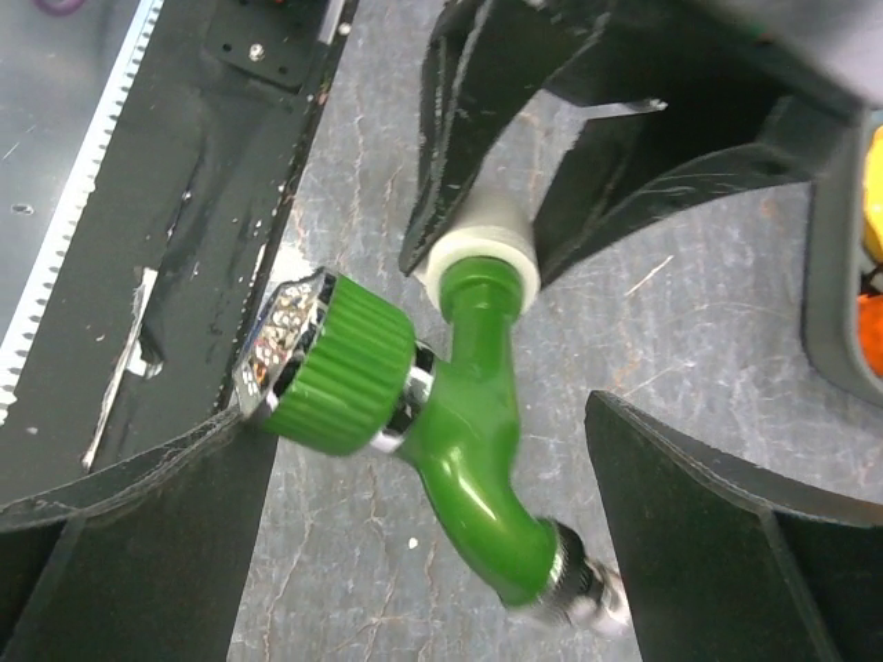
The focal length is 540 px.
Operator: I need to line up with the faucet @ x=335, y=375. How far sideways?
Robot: Left: 1.9 cm.
